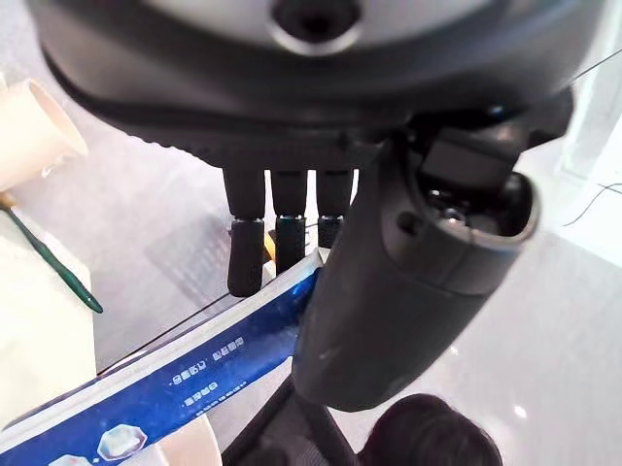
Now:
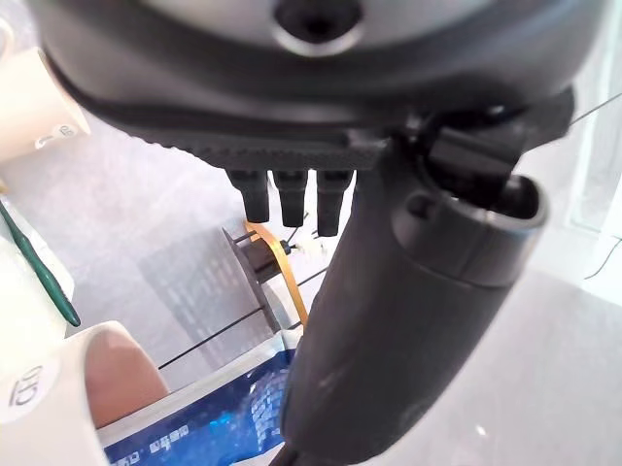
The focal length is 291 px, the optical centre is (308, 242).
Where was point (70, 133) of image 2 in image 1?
on the gripper
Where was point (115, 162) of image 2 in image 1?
on the gripper
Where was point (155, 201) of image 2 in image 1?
on the gripper
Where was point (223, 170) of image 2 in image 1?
on the gripper
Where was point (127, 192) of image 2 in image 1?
on the gripper
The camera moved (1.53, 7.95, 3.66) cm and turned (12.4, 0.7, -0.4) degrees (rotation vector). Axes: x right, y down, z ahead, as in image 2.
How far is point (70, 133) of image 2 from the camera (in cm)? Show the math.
Match in image 1: it moves with the camera, so can't triangulate
Estimated depth ≈ 4.8 cm
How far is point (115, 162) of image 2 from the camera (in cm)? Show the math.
Match in image 1: it moves with the camera, so can't triangulate
Estimated depth ≈ 4.9 cm
